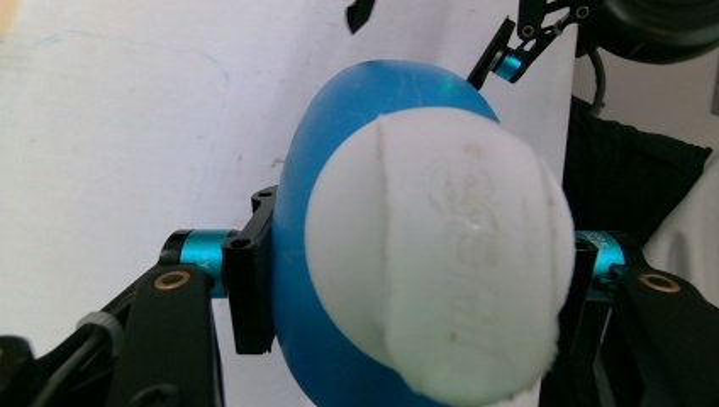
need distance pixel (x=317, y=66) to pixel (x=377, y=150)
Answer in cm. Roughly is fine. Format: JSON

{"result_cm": 29}

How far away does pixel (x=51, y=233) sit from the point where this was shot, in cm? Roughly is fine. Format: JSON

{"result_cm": 30}

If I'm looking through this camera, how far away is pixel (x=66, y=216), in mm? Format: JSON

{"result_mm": 306}

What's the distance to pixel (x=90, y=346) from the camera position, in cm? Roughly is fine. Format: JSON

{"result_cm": 6}

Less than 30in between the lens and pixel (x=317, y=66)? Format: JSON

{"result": true}

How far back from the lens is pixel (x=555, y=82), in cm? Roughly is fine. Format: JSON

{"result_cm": 32}

